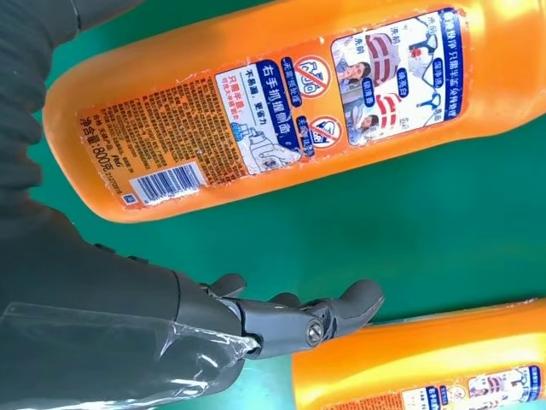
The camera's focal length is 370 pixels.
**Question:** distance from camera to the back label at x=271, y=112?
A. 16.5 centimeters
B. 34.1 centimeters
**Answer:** A.

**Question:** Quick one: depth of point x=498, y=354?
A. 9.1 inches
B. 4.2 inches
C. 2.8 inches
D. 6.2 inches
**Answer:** A.

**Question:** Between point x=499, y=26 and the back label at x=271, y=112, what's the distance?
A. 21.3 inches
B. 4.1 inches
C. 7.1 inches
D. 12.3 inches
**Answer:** B.

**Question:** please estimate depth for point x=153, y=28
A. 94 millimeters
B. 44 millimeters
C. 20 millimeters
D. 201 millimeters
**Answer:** D.

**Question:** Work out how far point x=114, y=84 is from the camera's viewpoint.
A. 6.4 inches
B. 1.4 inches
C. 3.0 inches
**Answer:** A.

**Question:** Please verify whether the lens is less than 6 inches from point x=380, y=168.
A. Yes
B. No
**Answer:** B.

